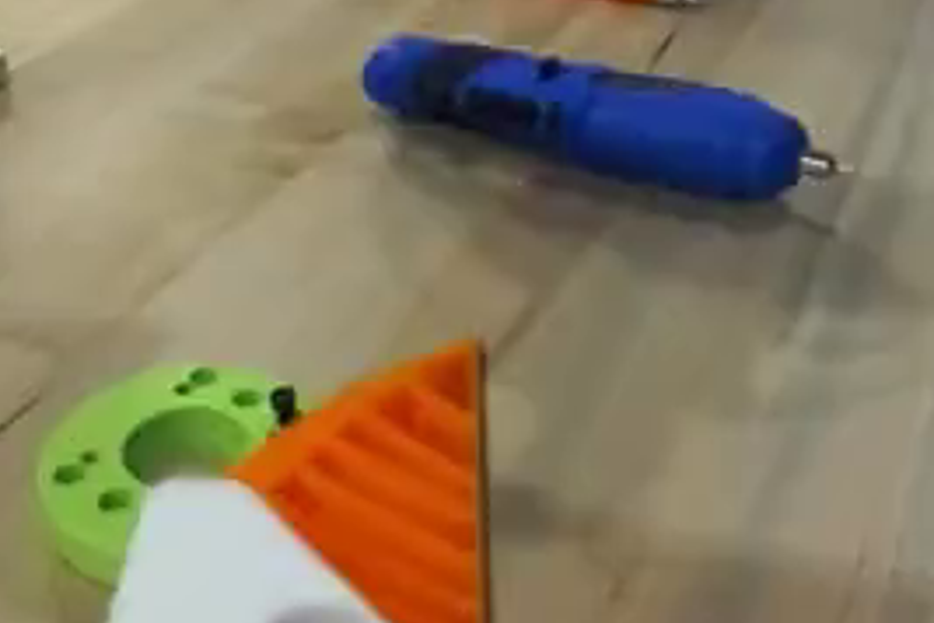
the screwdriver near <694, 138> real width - 4.4 centimeters
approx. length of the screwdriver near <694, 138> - 22.5 centimeters
